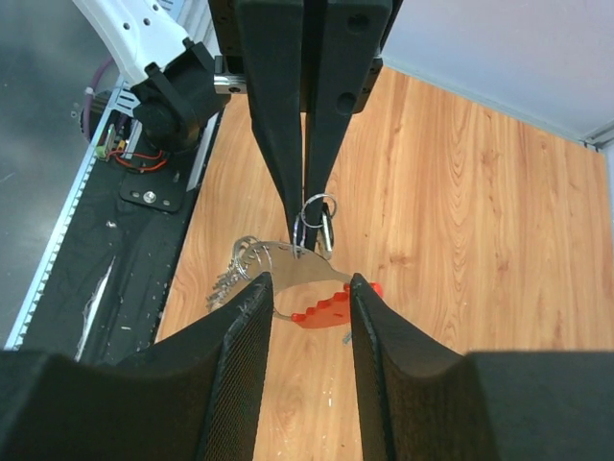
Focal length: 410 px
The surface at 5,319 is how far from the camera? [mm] It's about 422 mm away.
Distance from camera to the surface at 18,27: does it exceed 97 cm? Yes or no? No
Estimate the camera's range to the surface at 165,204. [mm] It's 498 mm away.
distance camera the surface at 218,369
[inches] 3.0 in from the camera.
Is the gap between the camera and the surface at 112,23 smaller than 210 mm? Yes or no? No
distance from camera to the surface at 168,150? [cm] 49.8 cm or so.
